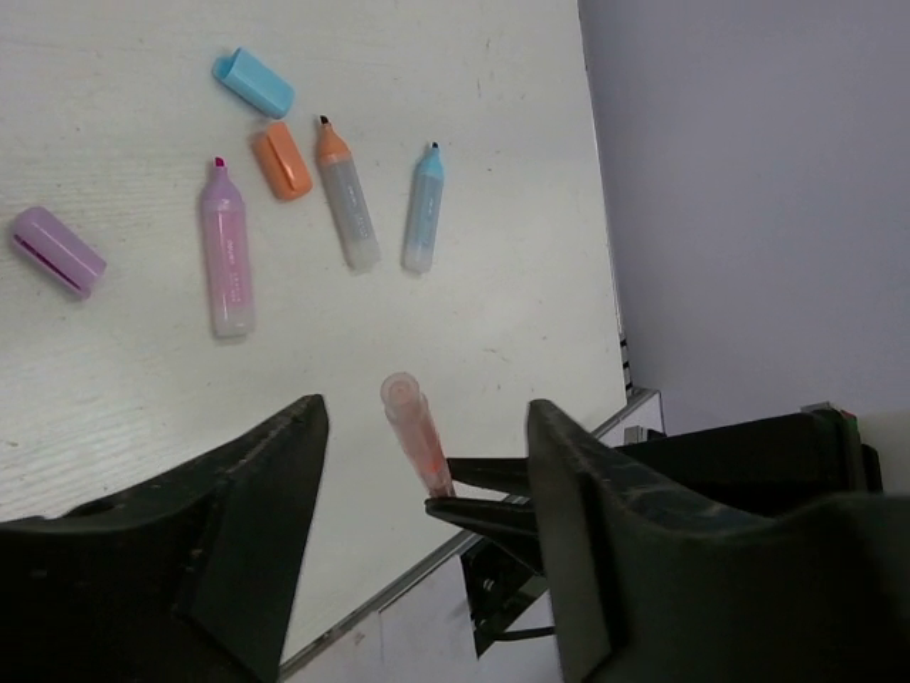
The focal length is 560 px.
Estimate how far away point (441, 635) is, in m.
0.476
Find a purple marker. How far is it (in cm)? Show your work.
Pixel: (222, 202)
Endpoints: (218, 158), (234, 335)
Size in the image = √((234 - 218)² + (335 - 158)²) = 178 px
Actual size ≈ 10.3 cm
Distance = focal length · actual size / size in the image = 560 · 10.3 / 178 = 32.4 cm
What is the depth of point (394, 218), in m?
0.424
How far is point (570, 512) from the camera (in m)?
0.092
